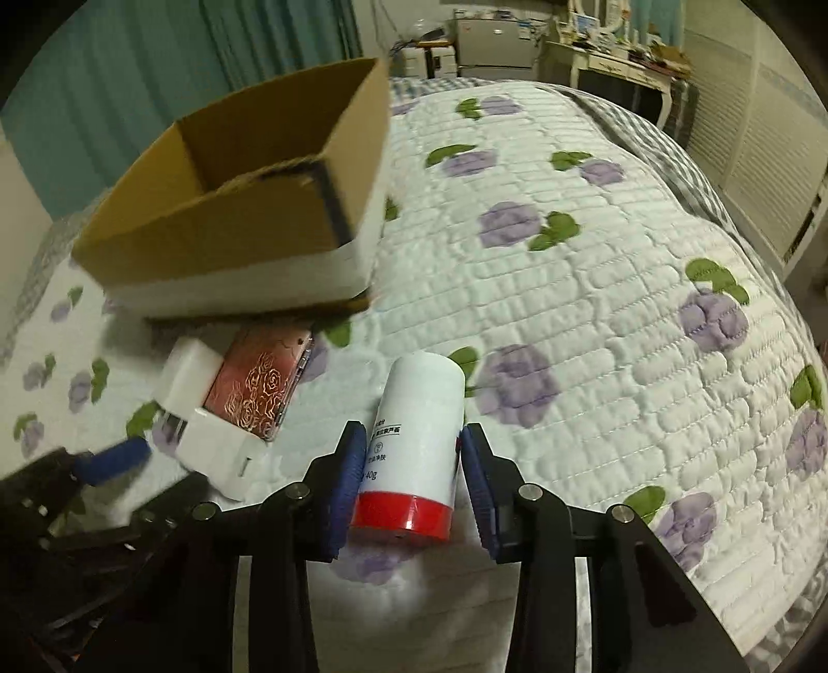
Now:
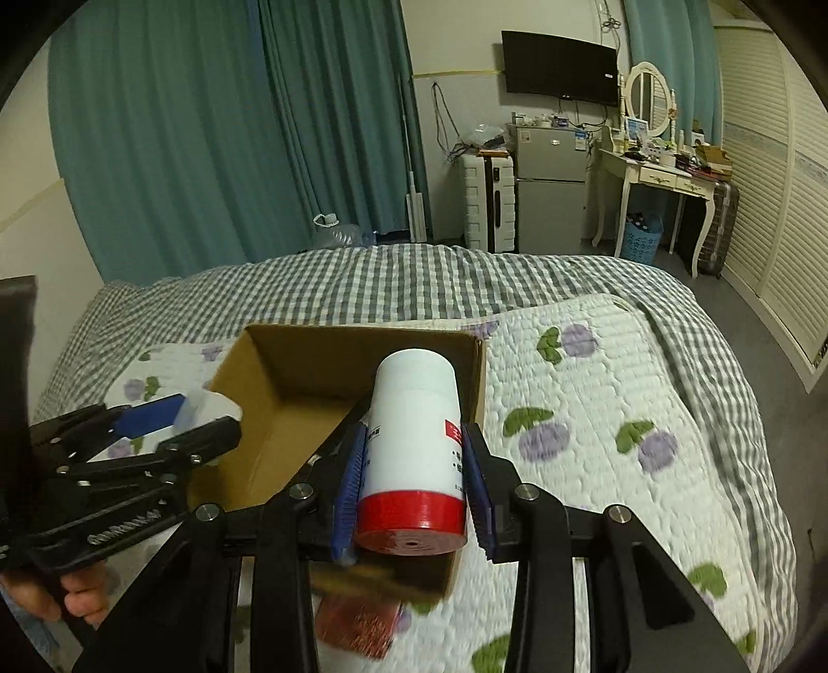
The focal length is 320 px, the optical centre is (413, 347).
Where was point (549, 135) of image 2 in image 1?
[491, 25]
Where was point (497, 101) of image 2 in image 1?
[437, 1]
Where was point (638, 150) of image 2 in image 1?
[586, 41]
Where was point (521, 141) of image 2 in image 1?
[461, 31]
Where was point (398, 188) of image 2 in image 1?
hidden
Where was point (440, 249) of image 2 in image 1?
hidden
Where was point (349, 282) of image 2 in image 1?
hidden
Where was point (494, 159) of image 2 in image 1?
[435, 49]
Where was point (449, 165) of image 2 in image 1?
[390, 60]
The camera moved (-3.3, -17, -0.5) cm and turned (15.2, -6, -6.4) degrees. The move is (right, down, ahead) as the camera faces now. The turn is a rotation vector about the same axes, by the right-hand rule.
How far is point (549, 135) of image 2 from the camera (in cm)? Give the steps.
In image 1: (491, 25)
Lens distortion: too large to triangulate
Depth by eye ≈ 127.3 cm
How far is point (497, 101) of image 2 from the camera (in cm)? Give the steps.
In image 1: (437, 1)
Lens distortion: too large to triangulate
Depth by eye ≈ 145.2 cm
